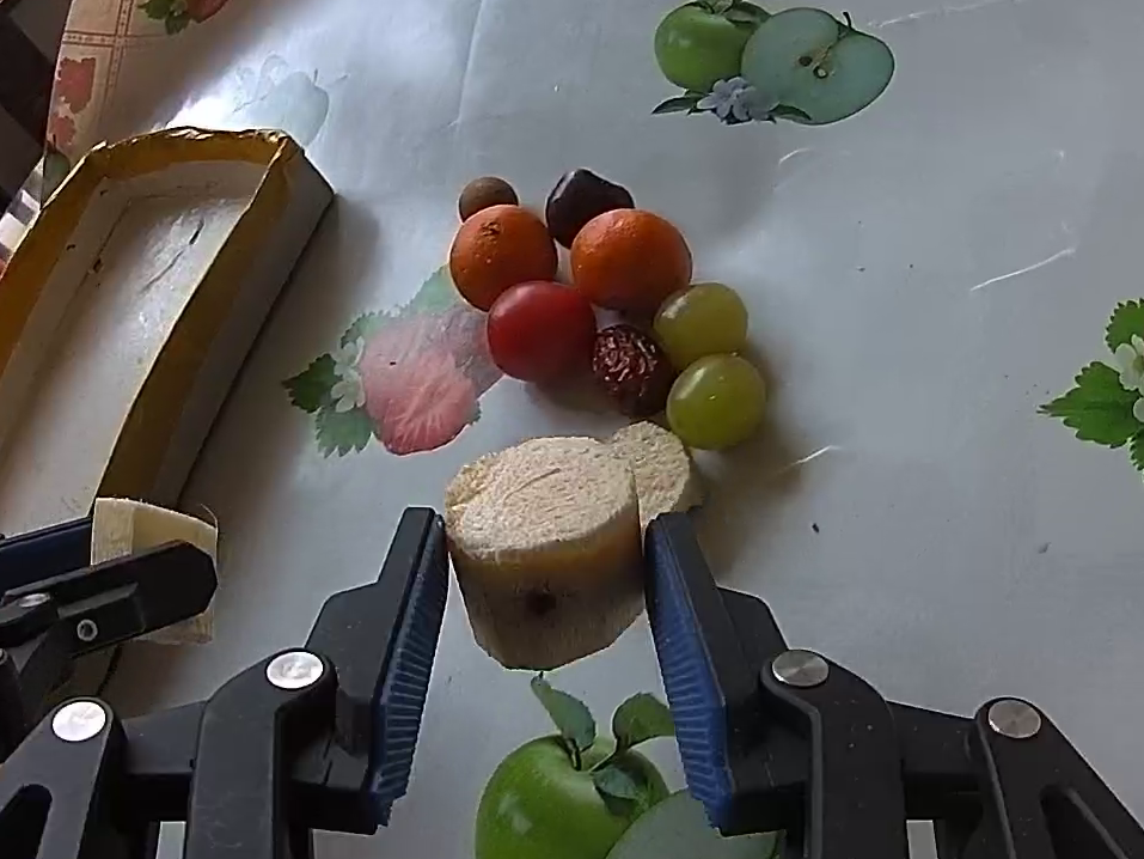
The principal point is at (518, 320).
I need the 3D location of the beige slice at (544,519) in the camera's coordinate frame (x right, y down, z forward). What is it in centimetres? (0.1, 2.8, 11.6)
